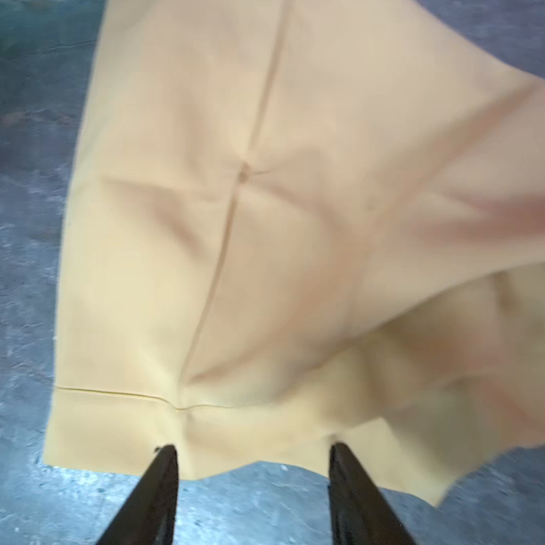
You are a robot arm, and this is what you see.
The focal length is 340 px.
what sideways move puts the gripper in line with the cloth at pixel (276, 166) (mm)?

14 to the right

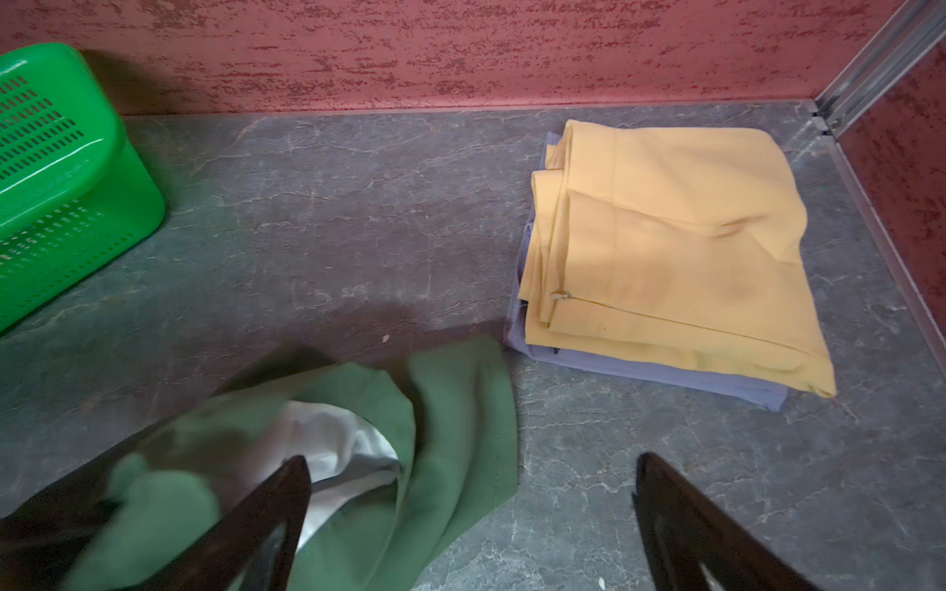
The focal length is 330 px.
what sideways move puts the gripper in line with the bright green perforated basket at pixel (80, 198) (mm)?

351 to the left

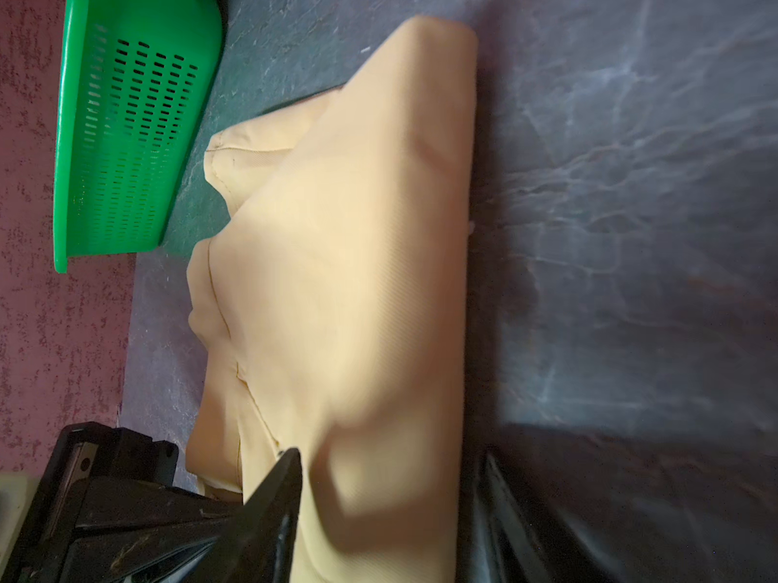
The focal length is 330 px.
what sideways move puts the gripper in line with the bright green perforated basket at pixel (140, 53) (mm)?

196 to the left

